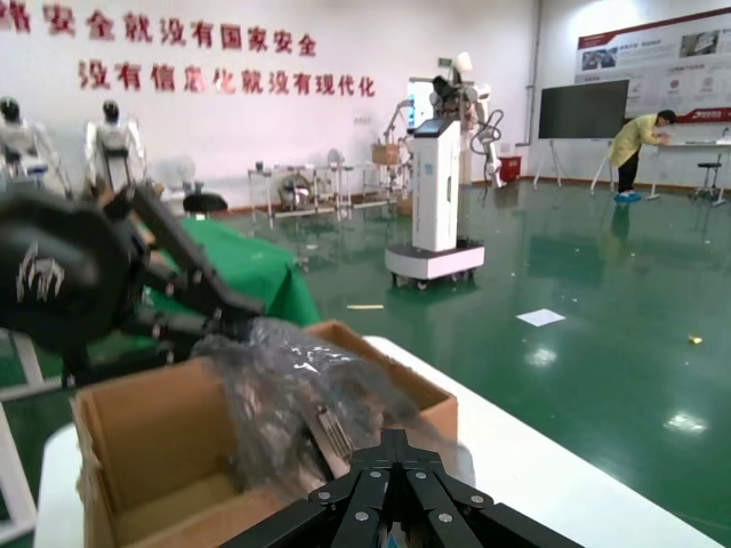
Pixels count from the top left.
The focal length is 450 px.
real distance the spot at (705, 89) to the bag at (287, 389) - 23.6 feet
real distance the spot at (666, 202) to the spot at (607, 174) - 3.1 feet
real distance the spot at (241, 397) to the spot at (130, 290) - 0.3 feet
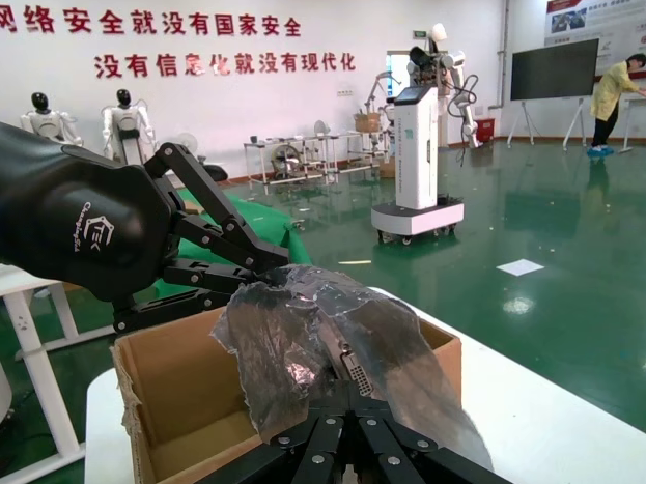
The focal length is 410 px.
real distance the brown box at (188, 406) to the graphics card at (355, 373) - 1.5 feet
real distance the spot at (58, 360) to the bag at (291, 334) - 7.9 feet
real distance the spot at (408, 286) to the spot at (131, 81) - 13.6 feet
